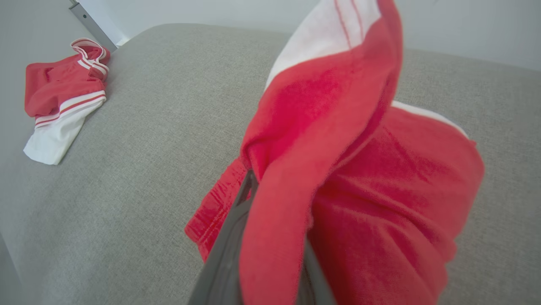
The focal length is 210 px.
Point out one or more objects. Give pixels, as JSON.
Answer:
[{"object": "white-trimmed hem", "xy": [321, 38]}, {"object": "waistband", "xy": [211, 215]}]

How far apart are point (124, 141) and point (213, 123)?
0.119 meters

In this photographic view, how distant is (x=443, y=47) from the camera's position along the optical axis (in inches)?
13.16

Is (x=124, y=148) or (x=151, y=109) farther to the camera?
(x=151, y=109)

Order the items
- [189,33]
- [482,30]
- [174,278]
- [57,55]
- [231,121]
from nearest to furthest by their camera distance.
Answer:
[174,278], [231,121], [482,30], [189,33], [57,55]

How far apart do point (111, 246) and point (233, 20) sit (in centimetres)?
56.6

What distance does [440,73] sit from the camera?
0.659 ft

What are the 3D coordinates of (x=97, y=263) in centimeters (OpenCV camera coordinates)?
(-16.2, 8.9, 18.6)

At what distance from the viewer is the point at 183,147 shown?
8.59 inches

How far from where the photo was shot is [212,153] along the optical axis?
0.673ft

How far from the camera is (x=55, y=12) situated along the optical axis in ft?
2.298

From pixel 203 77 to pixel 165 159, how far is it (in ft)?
0.422

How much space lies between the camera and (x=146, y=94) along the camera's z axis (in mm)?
290

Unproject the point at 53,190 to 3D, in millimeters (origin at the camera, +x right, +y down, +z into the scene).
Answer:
(-280, 29, 254)

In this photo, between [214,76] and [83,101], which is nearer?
[214,76]

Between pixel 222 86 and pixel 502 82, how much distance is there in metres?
0.287

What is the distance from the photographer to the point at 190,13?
587mm

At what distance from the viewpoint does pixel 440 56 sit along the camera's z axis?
21.6cm
